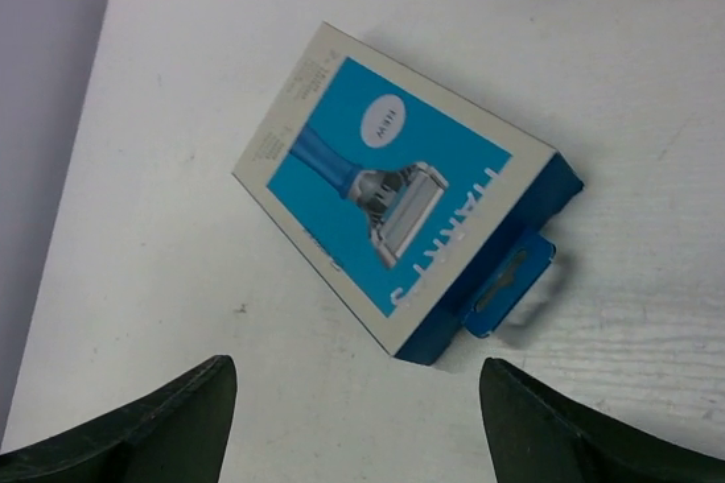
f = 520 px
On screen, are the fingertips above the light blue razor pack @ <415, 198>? no
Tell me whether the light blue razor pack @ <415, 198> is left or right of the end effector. right
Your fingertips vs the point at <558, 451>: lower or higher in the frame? higher
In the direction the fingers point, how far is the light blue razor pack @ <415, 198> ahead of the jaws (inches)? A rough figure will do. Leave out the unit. 4
